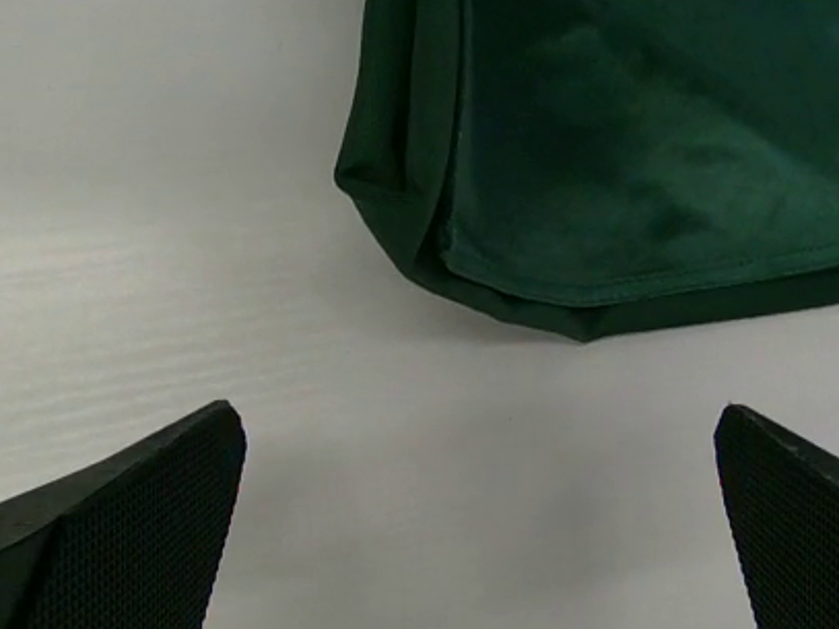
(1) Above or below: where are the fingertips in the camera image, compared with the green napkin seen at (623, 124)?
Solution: below
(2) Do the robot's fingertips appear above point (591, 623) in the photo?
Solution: yes
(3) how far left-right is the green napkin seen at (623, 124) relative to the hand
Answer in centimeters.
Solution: right: 4.6 cm
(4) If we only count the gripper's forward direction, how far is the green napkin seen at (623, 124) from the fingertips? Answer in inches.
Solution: 5.4 in
